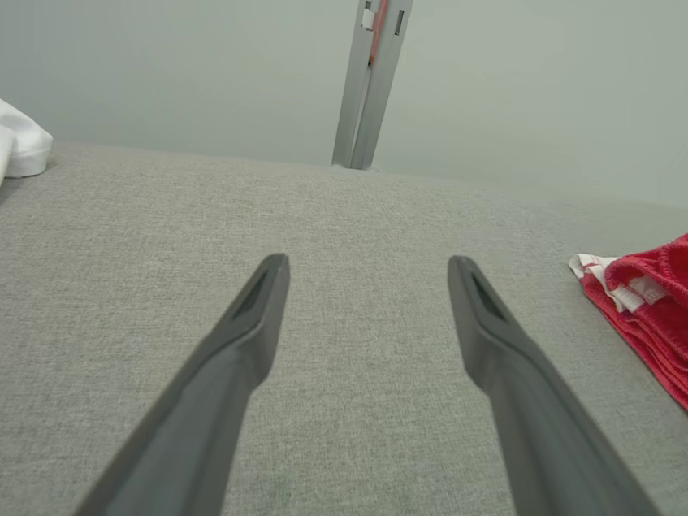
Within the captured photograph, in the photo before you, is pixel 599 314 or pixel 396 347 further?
pixel 599 314

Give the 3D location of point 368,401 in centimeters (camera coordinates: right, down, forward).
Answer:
(1.2, 6.9, 19.4)

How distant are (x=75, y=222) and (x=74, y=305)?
0.078 meters

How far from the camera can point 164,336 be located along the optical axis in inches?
7.91

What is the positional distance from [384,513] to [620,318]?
217 millimetres

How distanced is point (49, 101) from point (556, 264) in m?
0.691

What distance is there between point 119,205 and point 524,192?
41.3 centimetres

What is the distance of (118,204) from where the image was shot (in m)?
0.281

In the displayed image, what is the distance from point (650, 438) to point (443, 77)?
60.6 cm

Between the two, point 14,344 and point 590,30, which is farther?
point 590,30

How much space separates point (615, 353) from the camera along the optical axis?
25.1cm

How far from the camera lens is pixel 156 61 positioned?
56.2 centimetres

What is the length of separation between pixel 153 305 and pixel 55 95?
0.536 metres

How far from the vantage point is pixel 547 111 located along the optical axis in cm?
73.4

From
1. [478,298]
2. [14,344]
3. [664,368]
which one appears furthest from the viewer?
[664,368]

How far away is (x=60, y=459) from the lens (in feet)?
0.500

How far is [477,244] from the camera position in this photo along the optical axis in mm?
321

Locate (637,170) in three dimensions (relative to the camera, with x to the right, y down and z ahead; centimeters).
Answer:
(67.0, -20.1, 86.8)

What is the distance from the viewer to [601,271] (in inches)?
11.77

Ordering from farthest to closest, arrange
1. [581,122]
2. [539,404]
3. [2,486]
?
1. [581,122]
2. [2,486]
3. [539,404]

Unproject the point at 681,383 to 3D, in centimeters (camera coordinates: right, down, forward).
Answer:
(20.4, 7.7, 23.0)

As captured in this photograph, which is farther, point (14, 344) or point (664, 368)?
point (664, 368)

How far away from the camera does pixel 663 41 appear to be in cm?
68.3
